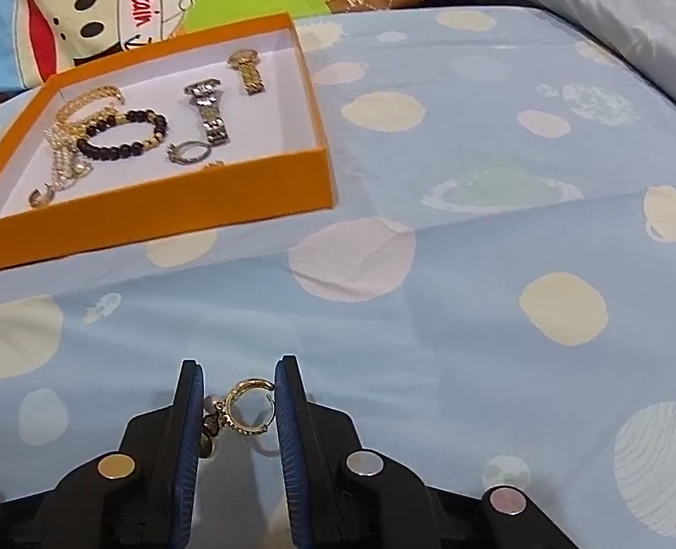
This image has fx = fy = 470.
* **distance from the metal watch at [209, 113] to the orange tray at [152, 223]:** 103mm
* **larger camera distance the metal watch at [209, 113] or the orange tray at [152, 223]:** the metal watch
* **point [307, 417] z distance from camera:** 96mm
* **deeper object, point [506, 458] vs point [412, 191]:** point [412, 191]
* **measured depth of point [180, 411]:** 93mm
